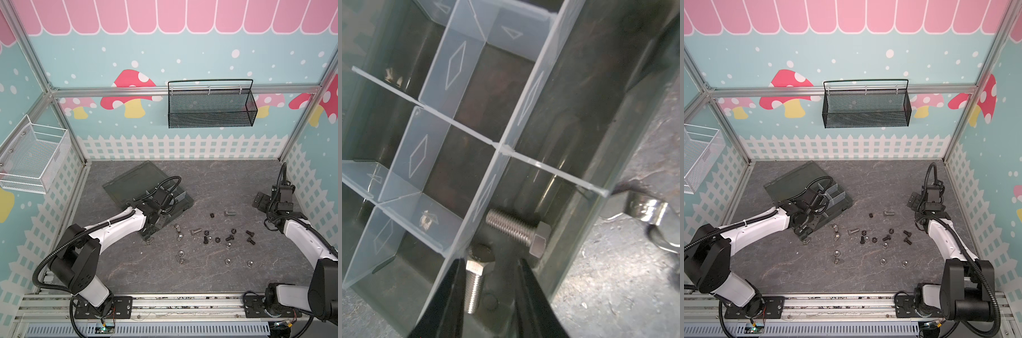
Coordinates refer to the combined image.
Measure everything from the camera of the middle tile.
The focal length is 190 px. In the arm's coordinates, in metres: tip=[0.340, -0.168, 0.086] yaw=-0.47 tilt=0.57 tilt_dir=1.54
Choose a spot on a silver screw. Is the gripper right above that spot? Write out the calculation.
Silver screw: at (473, 282)
Where the gripper would land: (505, 235)
Offset right in the picture ≈ -0.025 m
Offset up in the picture ≈ -0.036 m
Picture right, in the arm's axes = (cos(yaw), sin(yaw)) = (cos(-0.47), sin(-0.47)) = (0.892, -0.453)
Picture up, in the arm's axes = (-sin(yaw), cos(yaw)) = (0.453, 0.892)
Move = offset right * picture right + offset up * picture up = -0.025 * (0.892, -0.453) + (-0.036) * (0.453, 0.892) = (-0.039, -0.021) m
New position = tip + move = (0.340, -0.168) + (-0.039, -0.021) = (0.301, -0.189) m
Length of the move = sqrt((-0.039)^2 + (-0.021)^2) = 0.044 m
Lined up (within 0.02 m)? 0.044 >= 0.02, so no
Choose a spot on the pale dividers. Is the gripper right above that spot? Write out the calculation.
Pale dividers: at (439, 85)
Where the gripper would land: (505, 235)
Offset right in the picture ≈ -0.042 m
Offset up in the picture ≈ 0.105 m
Picture right, in the arm's axes = (cos(yaw), sin(yaw)) = (cos(-0.47), sin(-0.47)) = (0.892, -0.453)
Picture up, in the arm's axes = (-sin(yaw), cos(yaw)) = (0.453, 0.892)
Move = offset right * picture right + offset up * picture up = -0.042 * (0.892, -0.453) + 0.105 * (0.453, 0.892) = (0.010, 0.113) m
New position = tip + move = (0.340, -0.168) + (0.010, 0.113) = (0.350, -0.055) m
Length of the move = sqrt(0.010^2 + 0.113^2) = 0.113 m
Lined up (within 0.02 m)? 0.113 >= 0.02, so no
